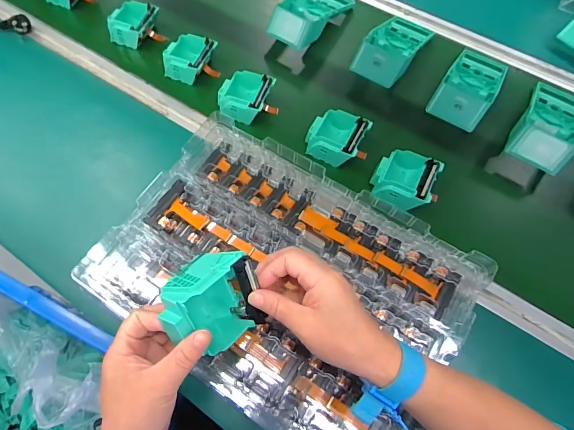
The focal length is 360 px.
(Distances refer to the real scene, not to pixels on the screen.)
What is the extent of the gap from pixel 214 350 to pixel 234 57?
56.4 cm

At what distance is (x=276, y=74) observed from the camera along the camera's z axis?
67.3 centimetres

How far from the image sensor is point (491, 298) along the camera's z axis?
0.49 m

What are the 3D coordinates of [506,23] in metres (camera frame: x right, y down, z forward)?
(0.500, -0.436, 0.923)

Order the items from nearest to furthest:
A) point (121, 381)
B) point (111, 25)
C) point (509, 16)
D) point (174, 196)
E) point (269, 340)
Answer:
1. point (121, 381)
2. point (269, 340)
3. point (174, 196)
4. point (111, 25)
5. point (509, 16)

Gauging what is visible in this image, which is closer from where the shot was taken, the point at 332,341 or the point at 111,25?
the point at 332,341

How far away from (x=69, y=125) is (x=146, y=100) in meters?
0.13

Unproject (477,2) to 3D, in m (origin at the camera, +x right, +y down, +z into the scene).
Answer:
(0.459, -0.517, 0.978)

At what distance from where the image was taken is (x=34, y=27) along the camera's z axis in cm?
67.0

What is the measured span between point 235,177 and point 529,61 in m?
0.63

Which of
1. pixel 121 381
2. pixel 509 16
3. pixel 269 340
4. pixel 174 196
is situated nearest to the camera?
pixel 121 381

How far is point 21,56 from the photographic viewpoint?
0.64m

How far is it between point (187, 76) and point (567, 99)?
658mm

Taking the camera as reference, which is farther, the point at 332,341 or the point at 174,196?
the point at 174,196

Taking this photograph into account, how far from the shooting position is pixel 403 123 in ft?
2.10

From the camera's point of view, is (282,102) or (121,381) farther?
(282,102)

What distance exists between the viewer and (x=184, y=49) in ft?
2.08

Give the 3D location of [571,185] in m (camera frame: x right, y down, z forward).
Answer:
(0.435, -0.042, 0.606)

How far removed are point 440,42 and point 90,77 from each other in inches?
25.18

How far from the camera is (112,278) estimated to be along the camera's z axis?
0.39 m

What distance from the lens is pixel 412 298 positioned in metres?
0.41

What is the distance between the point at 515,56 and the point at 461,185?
0.31 metres

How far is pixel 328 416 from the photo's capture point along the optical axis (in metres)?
0.36
